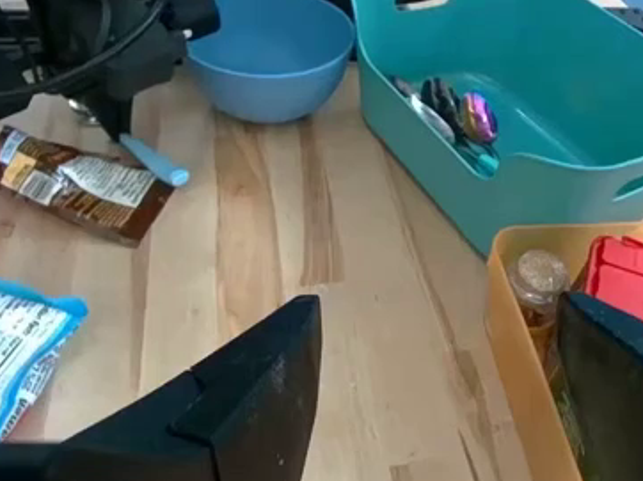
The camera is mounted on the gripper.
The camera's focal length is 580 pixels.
Sideways distance, fingertips to the brown packet?
Answer:
22.9 centimeters to the left
Could you estimate how far the brown packet is from the camera?
Answer:
approx. 41.4 centimeters
